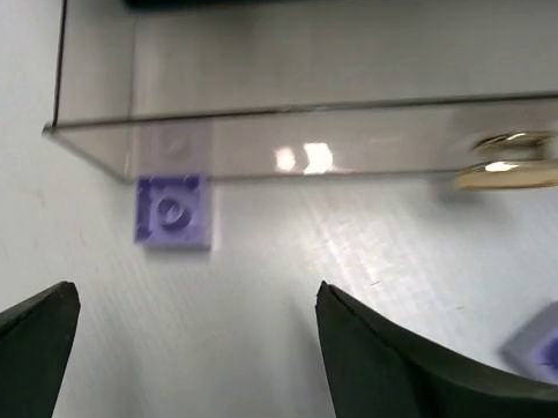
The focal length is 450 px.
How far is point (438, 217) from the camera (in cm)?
20.1
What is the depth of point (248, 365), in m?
0.208
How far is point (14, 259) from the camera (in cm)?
23.7
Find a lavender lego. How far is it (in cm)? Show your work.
Position in the image: (172, 203)
Endpoints: (136, 211), (209, 211)
Size in the image = 209 - 136 = 73 px
Physical size ~ 3.3 cm
Distance = focal length * physical size / size in the image = 450 * 3.3 / 73 = 20.3 cm
